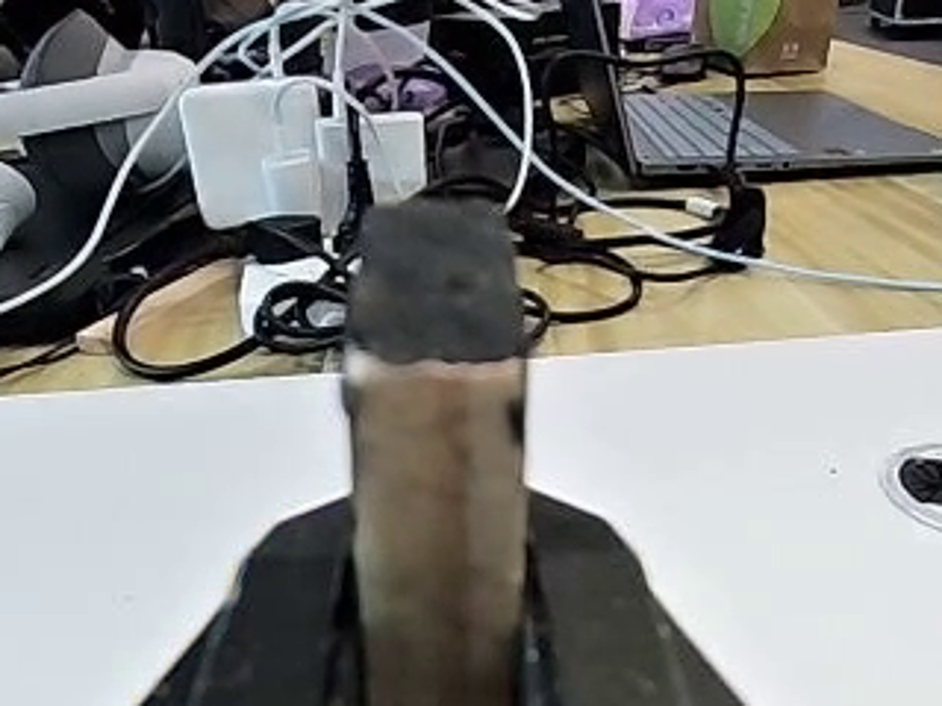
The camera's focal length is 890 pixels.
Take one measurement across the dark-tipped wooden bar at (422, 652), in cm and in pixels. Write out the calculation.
Real size: about 1.2 cm
Opposite edges: (362, 652), (515, 654)
Size in the image = sqrt((515 - 362)^2 + (654 - 652)^2) = 153 px
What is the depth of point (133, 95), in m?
0.569
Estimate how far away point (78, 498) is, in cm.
31.1
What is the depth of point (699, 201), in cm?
59.8
